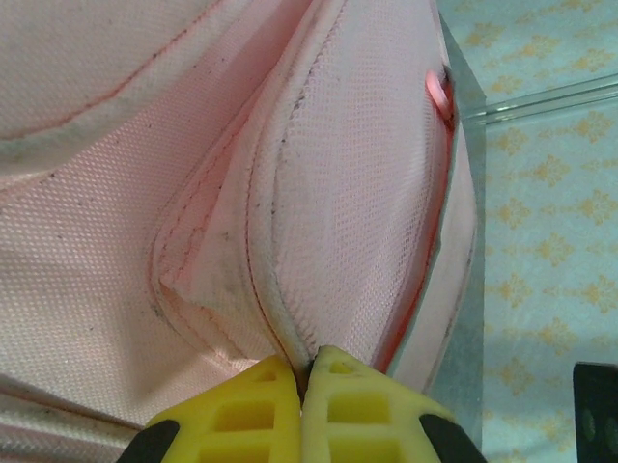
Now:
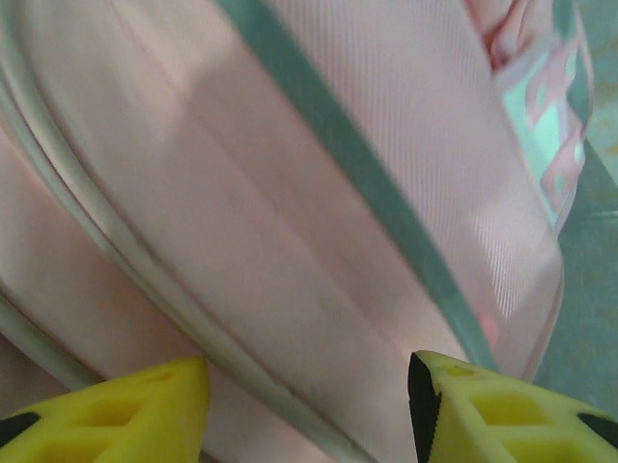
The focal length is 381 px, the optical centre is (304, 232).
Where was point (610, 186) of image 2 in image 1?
[472, 82]
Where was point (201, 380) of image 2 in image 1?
on the gripper
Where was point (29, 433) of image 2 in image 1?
on the gripper
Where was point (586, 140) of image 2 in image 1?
[447, 27]
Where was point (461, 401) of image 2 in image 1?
on the gripper
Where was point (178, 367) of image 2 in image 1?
on the gripper
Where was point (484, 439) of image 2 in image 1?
on the gripper
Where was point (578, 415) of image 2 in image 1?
on the gripper
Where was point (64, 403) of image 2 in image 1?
on the gripper
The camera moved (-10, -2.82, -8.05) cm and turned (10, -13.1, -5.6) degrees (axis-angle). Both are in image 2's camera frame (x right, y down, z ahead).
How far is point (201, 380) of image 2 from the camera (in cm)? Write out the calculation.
Match in image 1: it moves with the camera, so can't triangulate
Estimated depth ≈ 8.7 cm
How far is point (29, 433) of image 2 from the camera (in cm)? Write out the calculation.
Match in image 1: it moves with the camera, so can't triangulate
Estimated depth ≈ 6.2 cm
